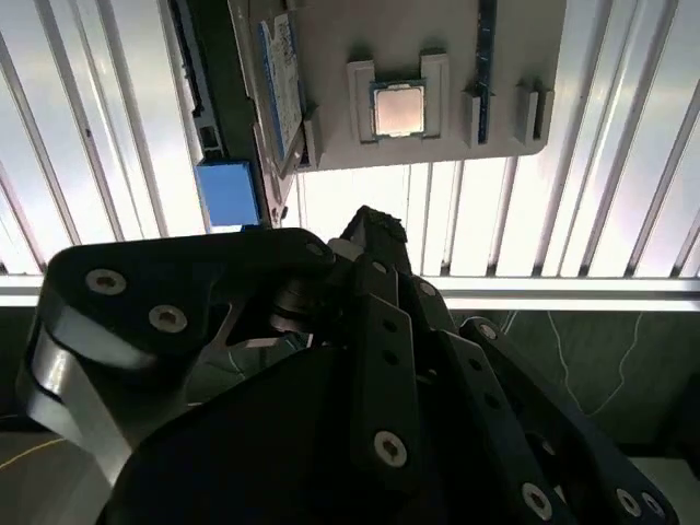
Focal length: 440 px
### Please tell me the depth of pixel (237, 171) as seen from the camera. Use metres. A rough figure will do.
Approx. 0.17 m.

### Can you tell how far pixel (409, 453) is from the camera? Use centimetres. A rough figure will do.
Approx. 6 cm.

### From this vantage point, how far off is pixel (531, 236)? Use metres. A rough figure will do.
Approx. 0.36 m.

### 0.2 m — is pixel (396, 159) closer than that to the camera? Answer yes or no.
No.

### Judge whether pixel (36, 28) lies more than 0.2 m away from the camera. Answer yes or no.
Yes.

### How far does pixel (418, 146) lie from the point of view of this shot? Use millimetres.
Approx. 310 mm.

